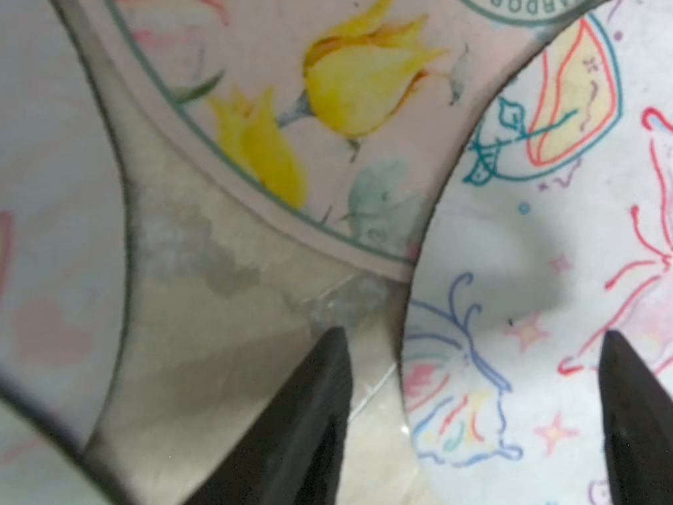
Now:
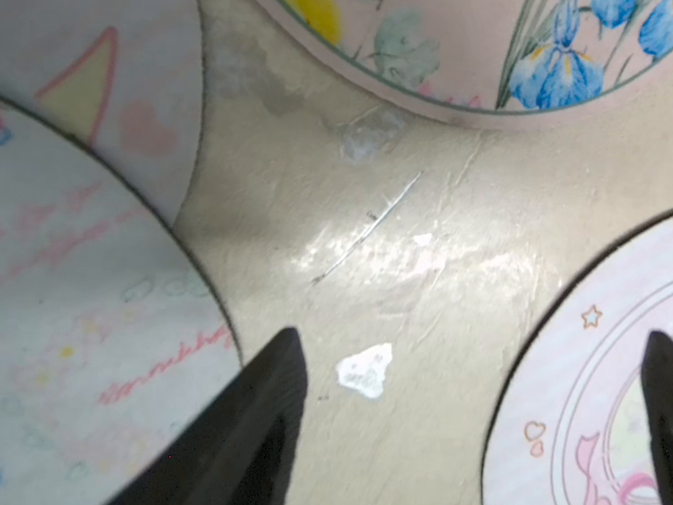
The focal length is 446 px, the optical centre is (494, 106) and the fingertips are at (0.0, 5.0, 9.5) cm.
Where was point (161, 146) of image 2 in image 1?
[70, 351]
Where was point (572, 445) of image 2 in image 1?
out of view
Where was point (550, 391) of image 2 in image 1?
out of view
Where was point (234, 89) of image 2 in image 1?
[169, 269]
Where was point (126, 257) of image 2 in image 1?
[17, 502]
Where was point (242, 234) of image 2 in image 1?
[179, 447]
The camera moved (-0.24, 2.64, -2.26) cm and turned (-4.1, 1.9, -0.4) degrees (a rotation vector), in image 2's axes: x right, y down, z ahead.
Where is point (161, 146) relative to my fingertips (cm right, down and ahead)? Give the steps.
Match in image 1: (70, 351)
Lens distortion: small
Without the rotation = (70, 351) rotated by (4.1, -1.9, 0.4) degrees = (55, 315)
Shift in y = 315 - 146 = 169 px
Pixels from centre = 315 - 106 = 209 px
Depth = (focal length · move down - pixels from centre · move ahead) / shift = (446 · 2.64 - 209 · (-2.26)) / 169 = (1177.44 - (-472.34)) / 169 = 1649.78 / 169 = 9.8 cm
Right of the camera = (x - centre x) · depth / focal length = (161 - 494) · 9.8 / 446 = -7.3 cm
Down from the camera = (y - centre y) · depth / focal length = (146 - 106) · 9.8 / 446 = 0.9 cm
From the fingertips = (right, down, depth) - fingertips = (-7.3, 0.9, 9.8) - (0.0, 5.0, 9.5) = (-7.3, -4.1, 0.3) cm
Between the fingers? no
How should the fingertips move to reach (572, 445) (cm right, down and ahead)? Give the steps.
Match in image 1: out of view, so can't triangulate
Estimated depth ≈ 16.7 cm
Right of the camera ≈ 3.0 cm
Down from the camera ≈ 11.9 cm
From the fingertips = (right, down, depth) - fingertips = (3.0, 11.9, 16.7) - (0.0, 5.0, 9.5) = (3.0, 6.9, 7.2) cm
Between the fingers? no
